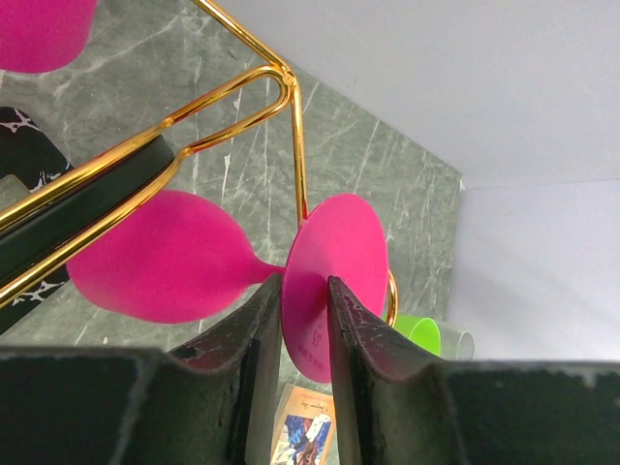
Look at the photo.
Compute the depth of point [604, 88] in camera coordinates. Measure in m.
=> 0.462 m
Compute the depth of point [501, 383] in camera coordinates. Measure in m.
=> 0.033 m
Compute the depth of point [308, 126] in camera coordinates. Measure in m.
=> 0.548 m
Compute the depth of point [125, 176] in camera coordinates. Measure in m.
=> 0.121 m
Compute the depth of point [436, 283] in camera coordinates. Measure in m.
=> 0.811 m
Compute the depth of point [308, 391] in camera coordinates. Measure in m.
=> 0.542 m
